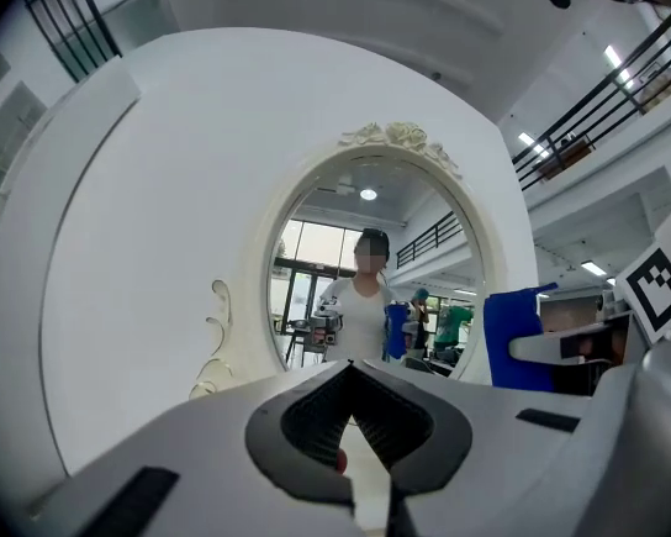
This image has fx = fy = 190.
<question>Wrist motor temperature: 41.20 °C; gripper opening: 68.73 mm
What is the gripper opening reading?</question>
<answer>68.73 mm</answer>
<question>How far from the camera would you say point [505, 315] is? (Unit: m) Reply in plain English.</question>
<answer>That's 0.152 metres.</answer>
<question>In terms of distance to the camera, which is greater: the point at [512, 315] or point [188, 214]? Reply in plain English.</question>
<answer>It would be point [188, 214].</answer>
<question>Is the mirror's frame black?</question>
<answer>No, the frame is cream-white.</answer>
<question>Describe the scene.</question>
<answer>A gripper with dark fingertips points toward an oval mirror in an ornate cream frame, set against a white surface. The mirror reflects a person in a white top, with other people and large windows behind. To the right there is something bright blue and a black-and-white square marker, with a railed upper level above.</answer>
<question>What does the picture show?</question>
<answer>A gripper in front of an ornate oval mirror that reflects a person in a bright, high-ceilinged indoor space.</answer>
